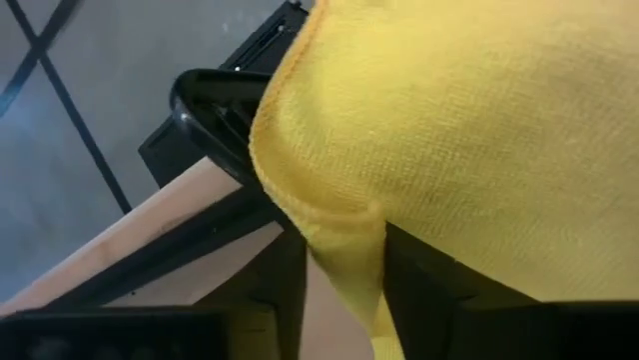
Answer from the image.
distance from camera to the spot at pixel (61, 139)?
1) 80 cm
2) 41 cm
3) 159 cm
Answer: 3)
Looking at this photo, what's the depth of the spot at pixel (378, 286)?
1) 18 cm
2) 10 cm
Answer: 2)
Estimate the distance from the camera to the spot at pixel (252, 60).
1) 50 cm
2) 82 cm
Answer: 1)
